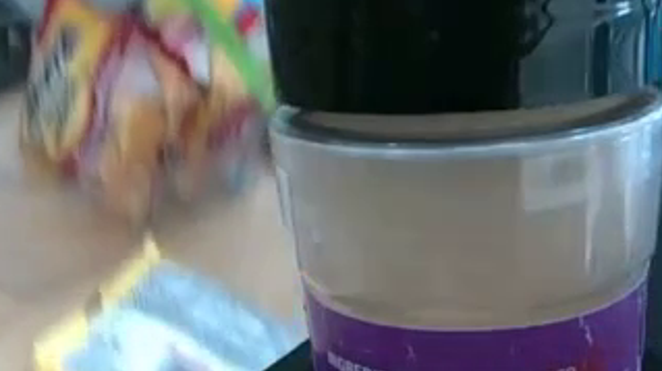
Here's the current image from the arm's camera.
How far from the camera would you say the spot at pixel x=46, y=69 is, in inches? Roughly is fine. 18
depth from camera for the spot at pixel x=239, y=293
(Unit: inches) Roughly is fine. 19
distance from camera to the spot at pixel x=293, y=264, in inches? Roughly is fine. 21
Is the spot at pixel x=191, y=322 further away from the camera than the garlic powder bottle at pixel x=467, y=255? Answer yes or no. yes
how much farther is the spot at pixel x=146, y=222 compared to the spot at pixel x=584, y=365
(Unit: inches) Roughly is fine. 17
